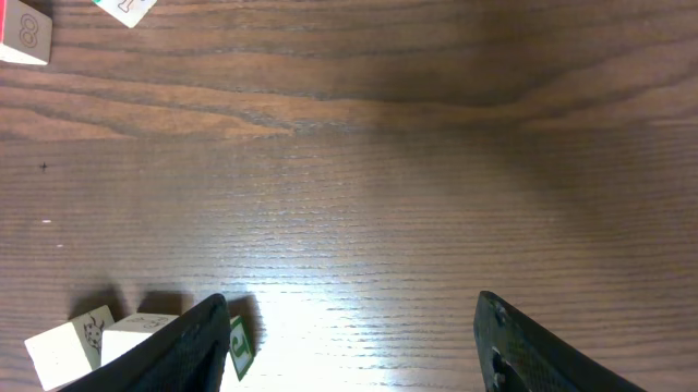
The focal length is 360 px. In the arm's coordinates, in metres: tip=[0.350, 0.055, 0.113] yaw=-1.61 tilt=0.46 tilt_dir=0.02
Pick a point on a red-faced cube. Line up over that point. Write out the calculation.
Red-faced cube: at (25, 23)
Where the gripper would land: (352, 257)
Offset right in the picture ≈ -0.192 m
Offset up in the picture ≈ 0.139 m
Picture right, in the arm's axes = (cos(yaw), sin(yaw)) = (cos(-1.61), sin(-1.61)) = (-0.039, -0.999)
Picture up, in the arm's axes = (-sin(yaw), cos(yaw)) = (0.999, -0.039)
Move = offset right * picture right + offset up * picture up = -0.192 * (-0.039, -0.999) + 0.139 * (0.999, -0.039) = (0.146, 0.186) m
Goal = tip + move = (0.350, 0.055) + (0.146, 0.186) = (0.496, 0.241) m
Length of the move = sqrt(0.146^2 + 0.186^2) = 0.236 m
Lined up already (within 0.02 m)? 0.236 >= 0.02, so no
